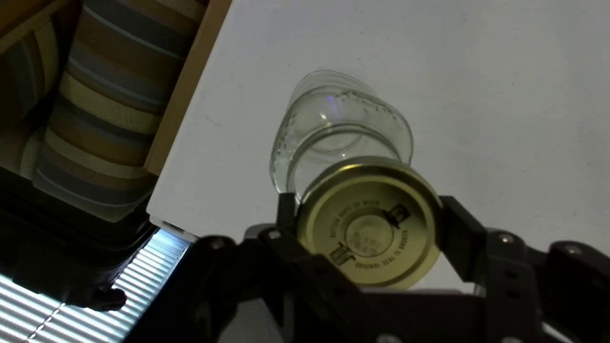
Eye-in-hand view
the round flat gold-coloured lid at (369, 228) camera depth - 147mm
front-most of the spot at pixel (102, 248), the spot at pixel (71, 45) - the spot at pixel (71, 45)
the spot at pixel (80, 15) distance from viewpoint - 368mm
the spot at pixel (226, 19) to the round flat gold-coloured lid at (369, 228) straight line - 246mm
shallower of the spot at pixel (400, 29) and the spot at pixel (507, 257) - the spot at pixel (507, 257)
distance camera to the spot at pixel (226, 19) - 308mm
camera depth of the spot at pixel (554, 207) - 364mm
